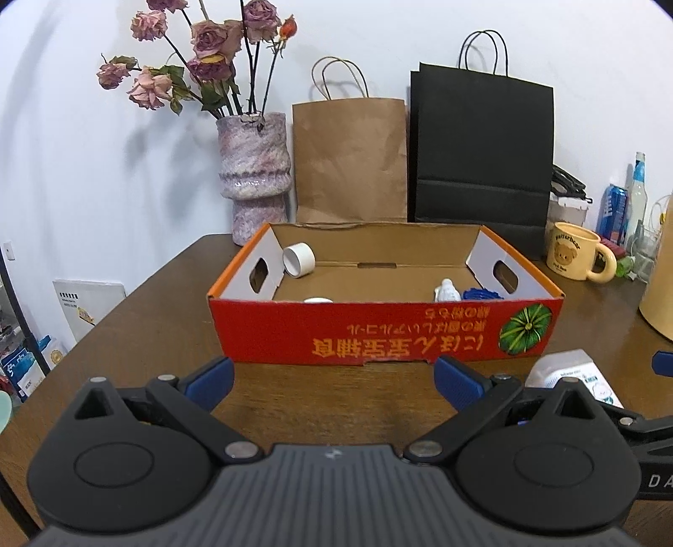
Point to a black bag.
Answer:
(482, 147)

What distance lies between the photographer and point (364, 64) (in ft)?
1.61

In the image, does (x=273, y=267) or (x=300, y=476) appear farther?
(x=273, y=267)

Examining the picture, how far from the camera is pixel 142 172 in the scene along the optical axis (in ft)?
2.06

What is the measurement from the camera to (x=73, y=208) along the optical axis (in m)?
0.69

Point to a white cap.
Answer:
[318,300]

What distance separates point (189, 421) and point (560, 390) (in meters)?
0.11

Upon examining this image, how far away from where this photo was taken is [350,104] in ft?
1.60

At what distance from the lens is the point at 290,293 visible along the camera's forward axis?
15.87 inches

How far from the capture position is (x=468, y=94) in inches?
16.16

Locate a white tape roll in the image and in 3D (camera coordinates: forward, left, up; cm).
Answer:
(299, 260), at (41.7, 4.8, 2.8)

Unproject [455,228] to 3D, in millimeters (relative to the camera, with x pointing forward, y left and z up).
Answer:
(443, -180, 78)

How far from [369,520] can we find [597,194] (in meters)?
0.83

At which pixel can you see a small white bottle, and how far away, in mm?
[447, 291], 343 mm

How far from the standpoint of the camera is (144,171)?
62.8 centimetres

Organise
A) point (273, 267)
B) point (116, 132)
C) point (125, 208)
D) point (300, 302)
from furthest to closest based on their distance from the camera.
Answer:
point (125, 208) > point (116, 132) > point (273, 267) > point (300, 302)

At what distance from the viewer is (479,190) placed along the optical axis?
47.1 cm

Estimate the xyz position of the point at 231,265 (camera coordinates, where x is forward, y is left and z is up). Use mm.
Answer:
(308, 105, 15)

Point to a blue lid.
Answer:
[484,293]

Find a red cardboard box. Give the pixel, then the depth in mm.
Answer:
(379, 333), 257 mm

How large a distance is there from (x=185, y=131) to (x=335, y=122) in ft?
1.12

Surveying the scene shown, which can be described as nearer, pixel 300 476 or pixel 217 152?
pixel 300 476

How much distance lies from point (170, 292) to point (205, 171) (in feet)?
1.09
